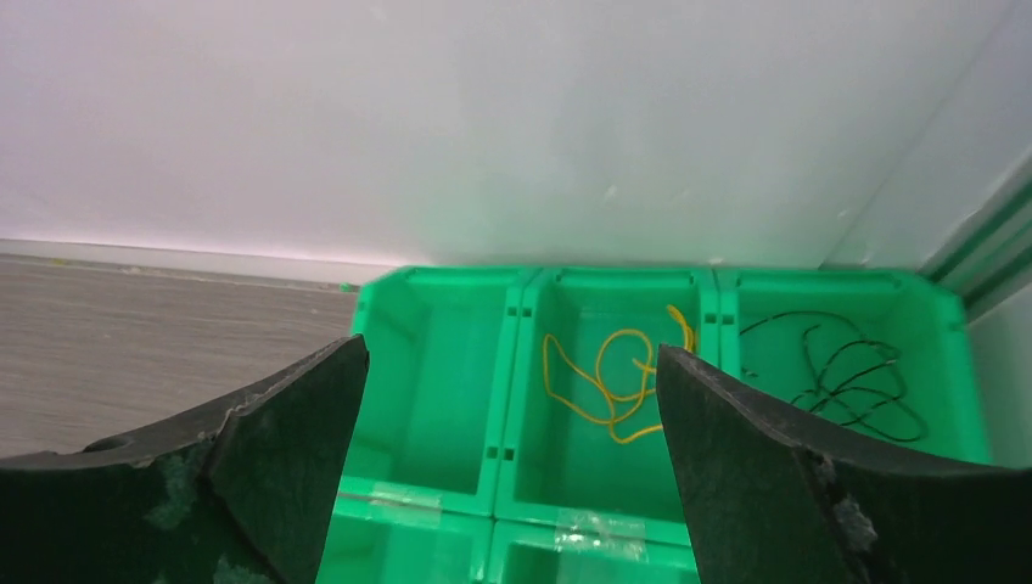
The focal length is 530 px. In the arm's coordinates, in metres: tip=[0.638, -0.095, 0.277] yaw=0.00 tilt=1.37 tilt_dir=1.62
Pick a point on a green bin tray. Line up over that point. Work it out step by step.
Green bin tray: pixel (582, 481)
Where the gripper would land: (594, 480)
Offset right in the picture ~ -0.009 m
Offset up in the picture ~ 0.000 m
Picture right, in the arm's axes = (cos(yaw), sin(yaw)) = (cos(0.00), sin(0.00)) = (1.000, 0.000)
Picture up, in the arm's axes = (-sin(yaw), cos(yaw)) = (0.000, 1.000)
Move = offset right * picture right + offset up * picture up = -0.009 * (1.000, 0.000) + 0.000 * (0.000, 1.000) = (-0.009, 0.000) m
Target = tip + move = (0.638, -0.095) + (-0.009, 0.000) = (0.629, -0.095) m
Length of the move = sqrt((-0.009)**2 + 0.000**2) = 0.009 m
Lined up already (within 0.02 m)? 0.009 < 0.02, so yes
